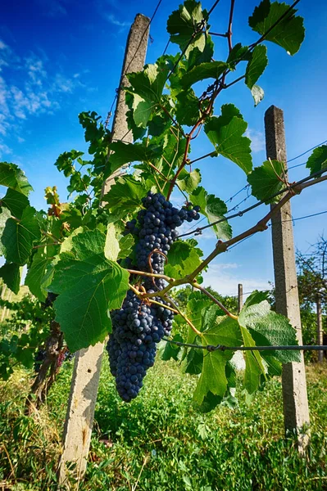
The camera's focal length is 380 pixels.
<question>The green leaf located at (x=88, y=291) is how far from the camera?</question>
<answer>Around 367 millimetres</answer>
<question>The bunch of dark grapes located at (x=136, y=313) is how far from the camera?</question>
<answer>Around 465 millimetres</answer>
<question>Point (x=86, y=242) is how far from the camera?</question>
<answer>Around 378 millimetres</answer>
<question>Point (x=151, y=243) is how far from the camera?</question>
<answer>Around 492 millimetres</answer>
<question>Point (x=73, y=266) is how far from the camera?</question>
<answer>Around 369 millimetres</answer>
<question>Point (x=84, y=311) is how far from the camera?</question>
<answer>Around 364 millimetres</answer>
